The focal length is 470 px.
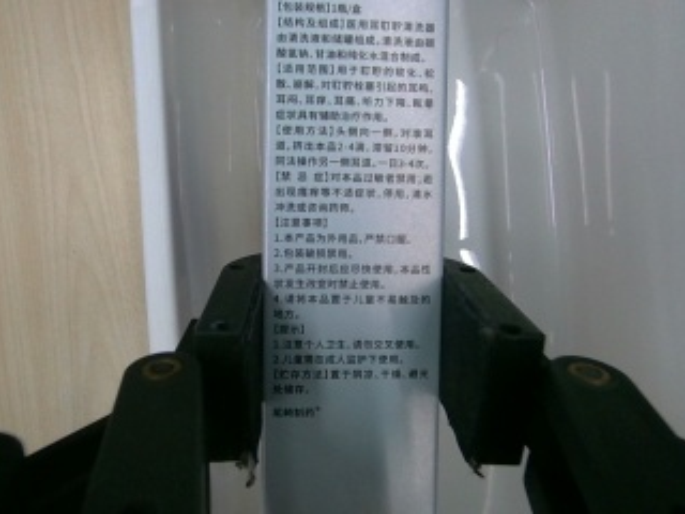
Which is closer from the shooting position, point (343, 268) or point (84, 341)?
point (343, 268)

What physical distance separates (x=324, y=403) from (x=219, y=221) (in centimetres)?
16.7

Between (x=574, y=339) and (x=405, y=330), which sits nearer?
(x=405, y=330)

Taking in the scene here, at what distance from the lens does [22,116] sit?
0.23 m

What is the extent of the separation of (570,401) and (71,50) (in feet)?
0.91

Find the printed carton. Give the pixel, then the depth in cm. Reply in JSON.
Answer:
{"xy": [352, 202], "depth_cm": 9.0}

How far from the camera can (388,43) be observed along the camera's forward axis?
90 millimetres

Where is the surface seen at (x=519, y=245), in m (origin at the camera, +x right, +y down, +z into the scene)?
(0.091, -0.006, 0.251)

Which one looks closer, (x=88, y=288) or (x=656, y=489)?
(x=656, y=489)

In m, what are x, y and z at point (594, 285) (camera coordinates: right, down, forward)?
(0.130, 0.015, 0.254)

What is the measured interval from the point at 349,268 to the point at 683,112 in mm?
253

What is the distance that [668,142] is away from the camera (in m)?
0.26

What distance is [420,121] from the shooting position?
9.1cm

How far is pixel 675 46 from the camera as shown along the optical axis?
0.26m

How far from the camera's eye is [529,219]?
9.92 inches

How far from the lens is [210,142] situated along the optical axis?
23.8cm

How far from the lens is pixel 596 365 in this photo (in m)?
0.07

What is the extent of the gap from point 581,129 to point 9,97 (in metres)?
0.30
